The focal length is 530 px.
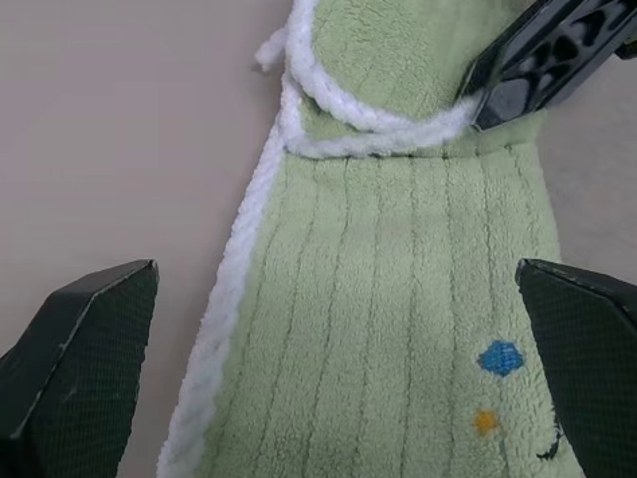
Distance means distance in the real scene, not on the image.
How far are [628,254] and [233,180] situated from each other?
0.145 metres

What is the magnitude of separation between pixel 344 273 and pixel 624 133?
0.149m

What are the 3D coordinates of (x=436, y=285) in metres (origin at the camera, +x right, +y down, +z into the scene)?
(0.036, 0.014, 0.165)

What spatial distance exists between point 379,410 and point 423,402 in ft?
0.040

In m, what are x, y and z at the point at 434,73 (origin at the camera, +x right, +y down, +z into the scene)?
(0.049, -0.070, 0.225)

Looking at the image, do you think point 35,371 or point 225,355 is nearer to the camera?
point 35,371

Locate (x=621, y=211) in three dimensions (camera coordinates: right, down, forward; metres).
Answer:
(0.113, -0.010, 0.203)

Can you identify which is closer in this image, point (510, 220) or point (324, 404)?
point (324, 404)

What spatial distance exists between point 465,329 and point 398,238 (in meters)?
0.039

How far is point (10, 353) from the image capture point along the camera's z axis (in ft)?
0.207

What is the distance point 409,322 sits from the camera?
0.510 feet

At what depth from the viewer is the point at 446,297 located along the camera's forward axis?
0.163 meters

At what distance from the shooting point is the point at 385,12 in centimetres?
23.2

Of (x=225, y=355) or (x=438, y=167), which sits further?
(x=438, y=167)

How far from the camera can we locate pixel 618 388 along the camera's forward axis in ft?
0.241

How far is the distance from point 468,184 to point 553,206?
0.114 feet

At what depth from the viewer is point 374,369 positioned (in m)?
0.146

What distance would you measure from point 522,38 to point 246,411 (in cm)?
16.2

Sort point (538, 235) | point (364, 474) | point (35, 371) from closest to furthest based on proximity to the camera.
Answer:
point (35, 371)
point (364, 474)
point (538, 235)

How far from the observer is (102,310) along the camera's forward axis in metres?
0.074

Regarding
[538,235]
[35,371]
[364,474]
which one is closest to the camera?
[35,371]

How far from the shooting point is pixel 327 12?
225 mm

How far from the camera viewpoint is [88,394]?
67 millimetres
